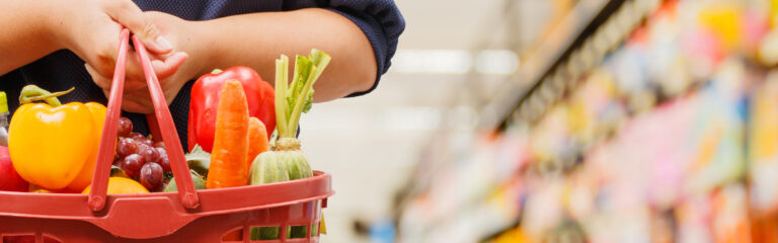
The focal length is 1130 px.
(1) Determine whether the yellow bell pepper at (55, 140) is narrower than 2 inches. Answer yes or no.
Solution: No.
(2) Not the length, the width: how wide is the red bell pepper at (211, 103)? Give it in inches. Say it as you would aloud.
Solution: Four inches.
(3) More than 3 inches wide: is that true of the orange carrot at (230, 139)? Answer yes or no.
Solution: No.
